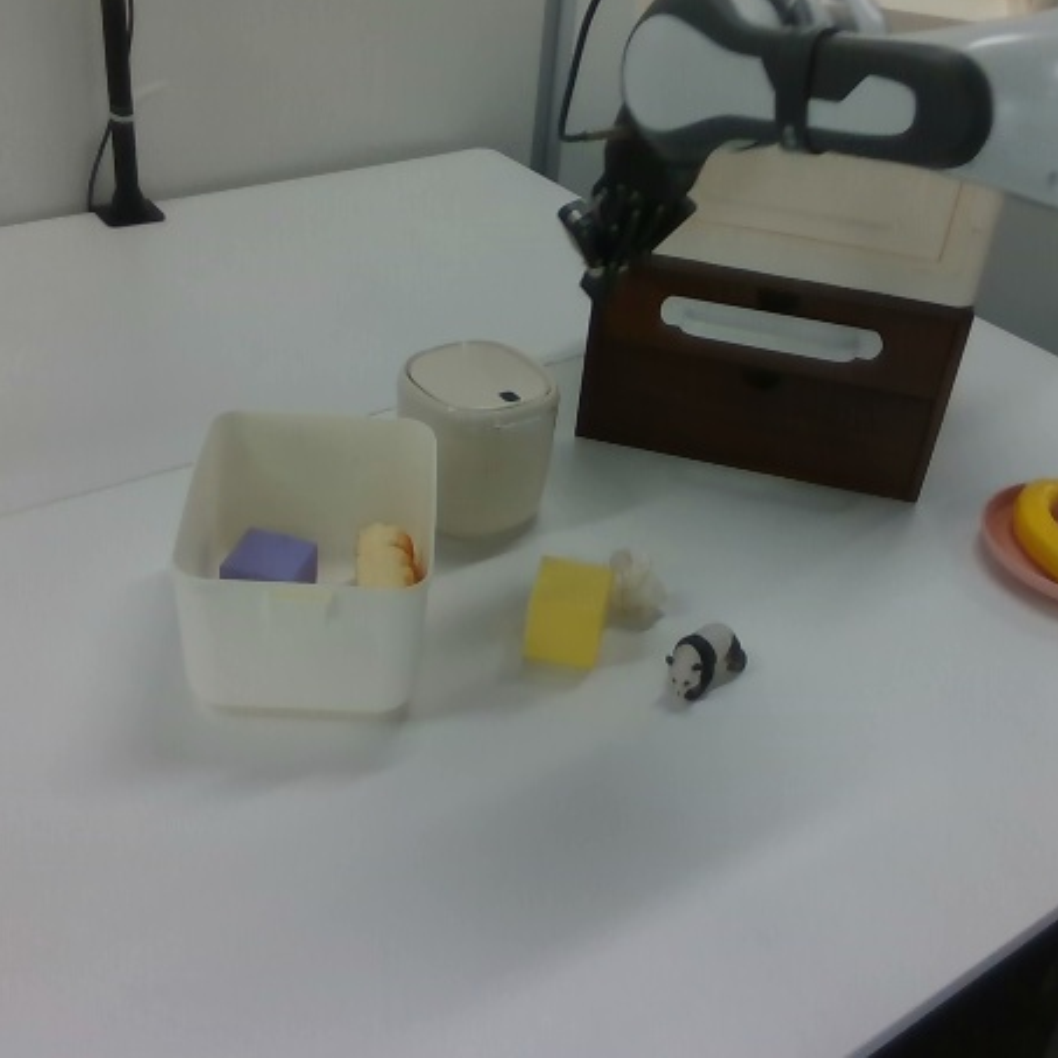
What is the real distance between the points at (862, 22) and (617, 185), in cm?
23.0
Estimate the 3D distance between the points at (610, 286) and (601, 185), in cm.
10.8
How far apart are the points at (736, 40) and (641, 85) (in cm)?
7.1
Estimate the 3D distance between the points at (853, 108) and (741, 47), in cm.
8.5
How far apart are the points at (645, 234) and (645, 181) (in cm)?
7.6
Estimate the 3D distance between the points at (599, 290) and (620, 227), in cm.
7.2
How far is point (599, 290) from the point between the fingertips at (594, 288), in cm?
1.6
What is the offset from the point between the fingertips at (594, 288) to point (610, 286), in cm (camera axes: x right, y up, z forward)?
1.3, 0.0, -1.1
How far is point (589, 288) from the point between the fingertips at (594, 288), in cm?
1.9
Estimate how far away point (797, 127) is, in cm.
79.6
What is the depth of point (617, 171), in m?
1.05
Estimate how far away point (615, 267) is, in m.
1.15
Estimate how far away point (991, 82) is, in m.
0.72
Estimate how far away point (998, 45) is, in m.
0.72
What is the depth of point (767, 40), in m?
0.80
